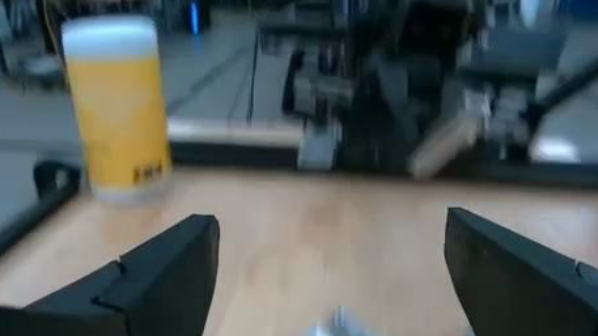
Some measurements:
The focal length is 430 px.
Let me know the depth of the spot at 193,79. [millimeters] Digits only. 4152
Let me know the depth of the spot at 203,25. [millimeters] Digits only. 5415
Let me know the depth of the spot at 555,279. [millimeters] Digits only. 69
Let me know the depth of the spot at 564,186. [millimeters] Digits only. 573
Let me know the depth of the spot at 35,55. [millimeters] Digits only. 4358
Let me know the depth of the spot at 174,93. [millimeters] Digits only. 3706
